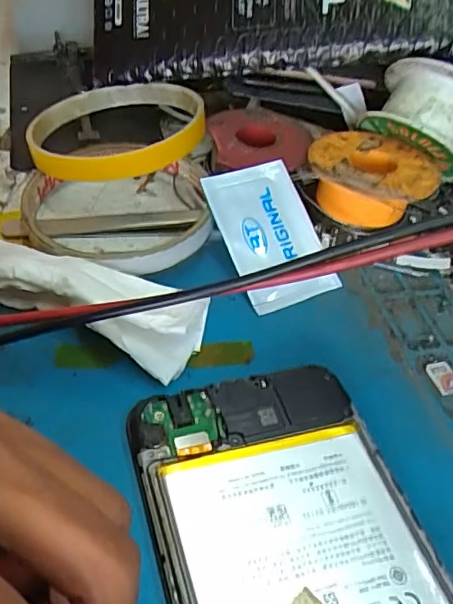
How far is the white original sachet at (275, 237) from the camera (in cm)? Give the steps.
Endpoints: (240, 169), (300, 302)
Actual size ≈ 5.9 cm
Size in the image = sqrt((300 - 240)^2 + (302 - 169)^2) = 146 px
Focal length ≈ 530 px
Depth = focal length * actual size / size in the image = 530 * 5.9 / 146 = 21.4 cm
